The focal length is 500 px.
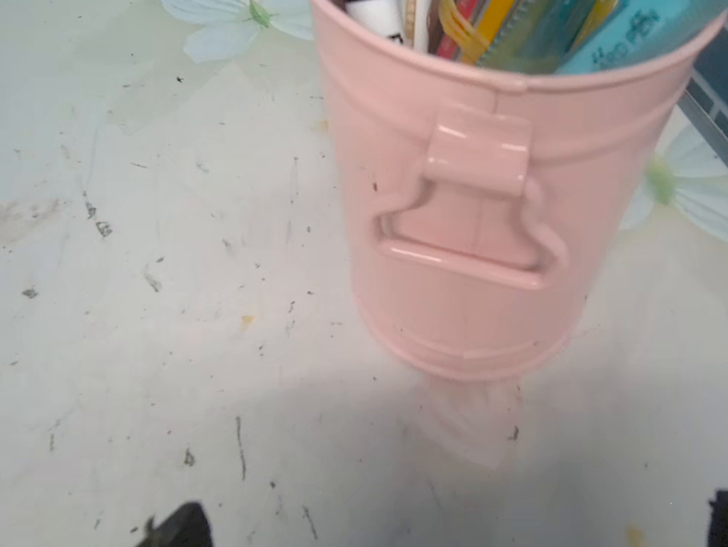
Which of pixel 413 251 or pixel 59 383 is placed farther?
pixel 59 383

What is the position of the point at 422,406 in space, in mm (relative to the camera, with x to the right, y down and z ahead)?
(21, 42, 176)

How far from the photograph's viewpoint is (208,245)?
222 mm

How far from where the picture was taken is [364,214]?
134 millimetres

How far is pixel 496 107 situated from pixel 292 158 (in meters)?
0.171

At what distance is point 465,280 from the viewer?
5.16 inches

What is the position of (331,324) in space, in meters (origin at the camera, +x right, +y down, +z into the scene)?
(-0.010, 0.017, 0.197)

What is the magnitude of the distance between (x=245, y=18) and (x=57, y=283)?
18.4 cm

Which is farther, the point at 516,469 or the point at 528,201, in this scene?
the point at 516,469

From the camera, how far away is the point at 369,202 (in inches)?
5.07

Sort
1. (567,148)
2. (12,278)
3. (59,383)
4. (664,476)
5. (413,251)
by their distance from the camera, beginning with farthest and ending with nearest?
(12,278) > (59,383) > (664,476) > (413,251) > (567,148)

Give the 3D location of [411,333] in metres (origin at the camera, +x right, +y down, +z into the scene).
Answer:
(0.017, 0.018, 0.168)

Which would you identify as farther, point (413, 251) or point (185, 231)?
point (185, 231)

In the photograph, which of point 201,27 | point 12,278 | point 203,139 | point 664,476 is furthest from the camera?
point 201,27

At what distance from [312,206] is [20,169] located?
135 millimetres

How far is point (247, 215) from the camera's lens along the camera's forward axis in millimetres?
230

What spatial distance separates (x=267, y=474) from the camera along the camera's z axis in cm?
17.0

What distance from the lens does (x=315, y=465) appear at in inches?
6.72

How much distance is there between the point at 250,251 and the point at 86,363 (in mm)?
65

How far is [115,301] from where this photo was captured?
0.691ft

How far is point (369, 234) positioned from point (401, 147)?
0.101ft

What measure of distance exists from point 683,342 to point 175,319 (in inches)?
7.59

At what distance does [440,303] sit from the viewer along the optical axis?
0.145 metres
